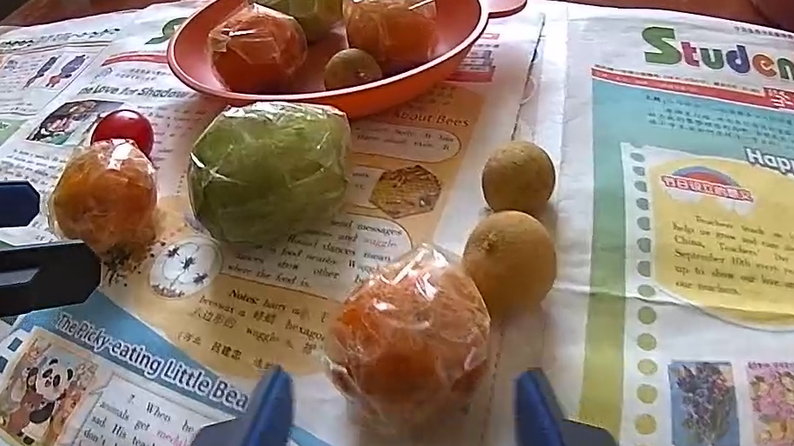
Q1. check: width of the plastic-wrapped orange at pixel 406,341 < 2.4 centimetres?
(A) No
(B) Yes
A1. A

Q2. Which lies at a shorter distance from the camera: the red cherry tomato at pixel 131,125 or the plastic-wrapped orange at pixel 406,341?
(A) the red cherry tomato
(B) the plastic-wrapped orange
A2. B

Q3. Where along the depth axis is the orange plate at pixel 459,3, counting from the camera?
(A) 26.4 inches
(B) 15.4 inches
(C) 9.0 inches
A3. C

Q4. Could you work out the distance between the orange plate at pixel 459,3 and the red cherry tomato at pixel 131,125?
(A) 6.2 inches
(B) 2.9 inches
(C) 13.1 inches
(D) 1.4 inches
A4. A

